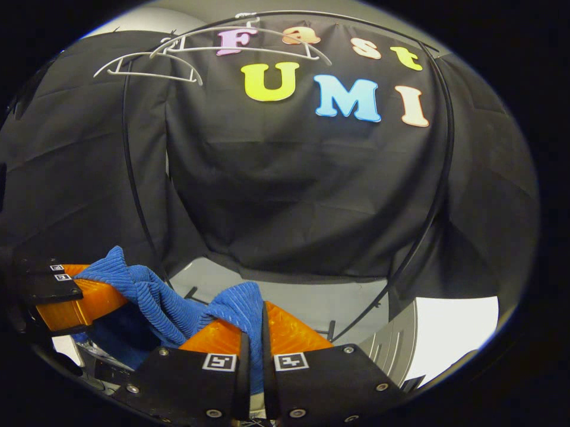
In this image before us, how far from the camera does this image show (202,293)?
3.161ft

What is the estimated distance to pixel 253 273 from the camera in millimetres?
1162

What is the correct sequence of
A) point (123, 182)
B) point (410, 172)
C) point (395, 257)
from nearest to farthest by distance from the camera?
point (123, 182) < point (410, 172) < point (395, 257)

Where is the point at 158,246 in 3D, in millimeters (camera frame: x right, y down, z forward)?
(-696, 210, 874)

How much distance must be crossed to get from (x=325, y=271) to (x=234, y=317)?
111.5cm

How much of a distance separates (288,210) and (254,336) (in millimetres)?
901

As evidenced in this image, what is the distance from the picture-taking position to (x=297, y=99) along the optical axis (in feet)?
2.53

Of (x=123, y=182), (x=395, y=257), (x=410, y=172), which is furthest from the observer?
(x=395, y=257)

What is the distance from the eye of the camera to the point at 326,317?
0.87 m

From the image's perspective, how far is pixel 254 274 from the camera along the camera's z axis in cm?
115.3

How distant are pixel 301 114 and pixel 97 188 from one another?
102.1cm

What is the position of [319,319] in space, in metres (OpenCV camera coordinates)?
(0.211, 0.640, 0.861)

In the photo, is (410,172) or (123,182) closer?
(123,182)

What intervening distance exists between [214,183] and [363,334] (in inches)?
48.40

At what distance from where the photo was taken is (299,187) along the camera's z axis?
93.1 centimetres

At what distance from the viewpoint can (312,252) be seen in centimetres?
105.0

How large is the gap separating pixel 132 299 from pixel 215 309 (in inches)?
2.79

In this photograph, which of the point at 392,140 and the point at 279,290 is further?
the point at 279,290

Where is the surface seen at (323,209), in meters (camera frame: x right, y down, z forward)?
(0.199, -0.026, 0.954)

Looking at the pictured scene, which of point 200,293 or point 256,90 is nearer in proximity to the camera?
point 256,90

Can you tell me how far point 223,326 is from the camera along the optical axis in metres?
0.09

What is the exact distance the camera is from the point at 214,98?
2.548 feet

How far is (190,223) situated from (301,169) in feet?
2.53
